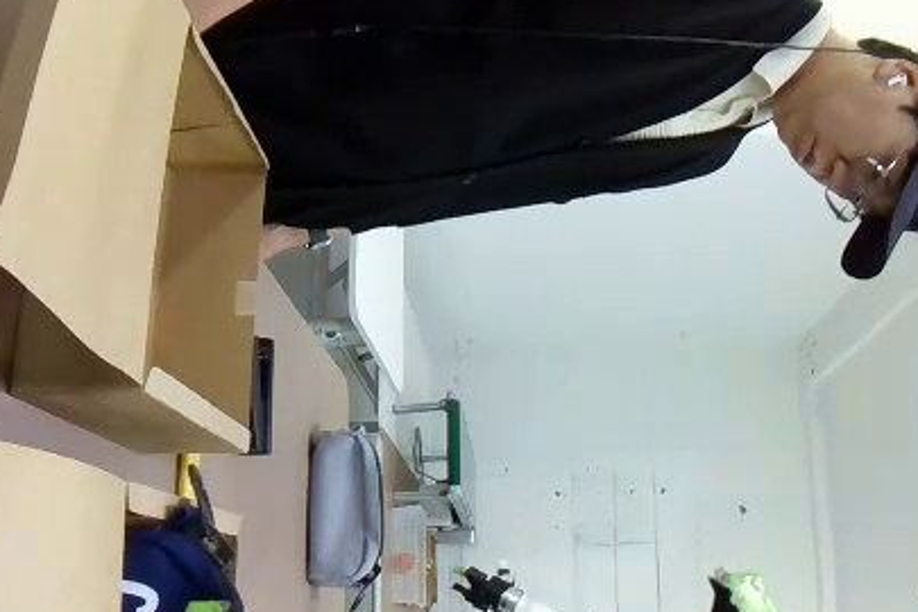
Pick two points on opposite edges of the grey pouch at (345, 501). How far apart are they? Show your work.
Physical size ≈ 20.7 cm
Opposite edges: (345, 429), (345, 588)
Size in pixels = 588 - 429 = 159 px
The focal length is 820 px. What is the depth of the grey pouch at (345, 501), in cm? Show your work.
Depth = focal length * physical size / size in pixels = 820 * 20.7 / 159 = 106.8 cm
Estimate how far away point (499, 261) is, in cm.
373.5
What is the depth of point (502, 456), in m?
4.188
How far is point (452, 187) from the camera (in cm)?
78.2
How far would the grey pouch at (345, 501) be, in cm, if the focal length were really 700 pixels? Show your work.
Depth = focal length * physical size / size in pixels = 700 * 20.7 / 159 = 91.1 cm
